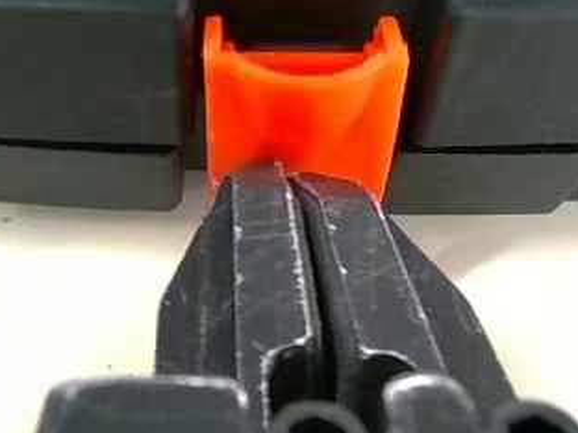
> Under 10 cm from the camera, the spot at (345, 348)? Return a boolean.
true
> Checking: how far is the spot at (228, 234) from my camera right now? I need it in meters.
0.076 m
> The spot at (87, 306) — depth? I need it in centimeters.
12.4 cm
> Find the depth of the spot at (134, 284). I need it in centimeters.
12.6 cm
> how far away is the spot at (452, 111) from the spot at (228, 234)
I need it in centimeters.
4.2 cm
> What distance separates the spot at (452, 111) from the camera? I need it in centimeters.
10.2 cm
